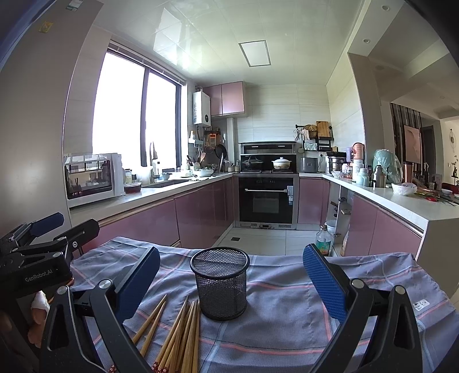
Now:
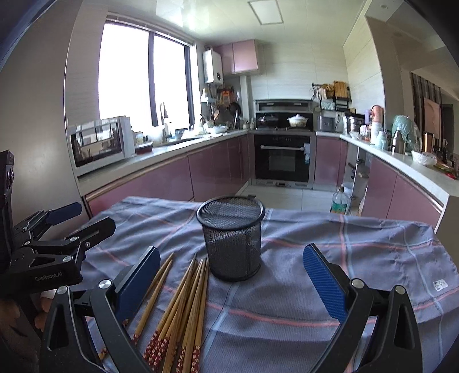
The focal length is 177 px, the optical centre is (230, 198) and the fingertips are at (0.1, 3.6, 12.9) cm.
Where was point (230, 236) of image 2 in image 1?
[219, 282]
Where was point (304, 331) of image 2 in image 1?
[288, 359]
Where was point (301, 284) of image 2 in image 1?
[283, 320]
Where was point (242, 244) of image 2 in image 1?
[230, 288]
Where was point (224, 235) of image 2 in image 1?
[214, 281]
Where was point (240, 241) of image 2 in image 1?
[228, 286]
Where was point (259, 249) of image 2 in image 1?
[244, 292]
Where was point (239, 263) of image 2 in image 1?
[227, 304]
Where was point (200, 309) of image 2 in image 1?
[195, 343]
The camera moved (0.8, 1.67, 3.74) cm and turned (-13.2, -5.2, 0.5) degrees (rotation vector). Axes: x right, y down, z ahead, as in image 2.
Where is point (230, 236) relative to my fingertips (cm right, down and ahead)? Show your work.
Match in image 1: (219, 282)
Lens distortion: small
Without the rotation = (219, 282) rotated by (13.2, 5.2, -0.5) degrees = (236, 236)
Disparity in x = 236 - 230 = 6 px, too small to triangulate
Depth by eye ~ 20.0 cm
Right of the camera = (x - centre x) * depth / focal length = (230 - 230) * 20.0 / 177 = 0.0 cm
Down from the camera = (y - centre y) * depth / focal length = (236 - 198) * 20.0 / 177 = 4.3 cm
From the fingertips = (right, down, depth) - fingertips = (0.0, 4.3, 20.0) - (0.1, 3.6, 12.9) = (-0.1, 0.7, 7.1) cm
Between the fingers? no
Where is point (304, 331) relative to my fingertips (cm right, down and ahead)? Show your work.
Match in image 1: (288, 359)
Lens distortion: too large to triangulate
Depth by eye ~ 14.5 cm
Right of the camera ~ 8.4 cm
Down from the camera ~ 15.1 cm
From the fingertips = (right, down, depth) - fingertips = (8.4, 15.1, 14.5) - (0.1, 3.6, 12.9) = (8.3, 11.5, 1.6) cm
Between the fingers? no
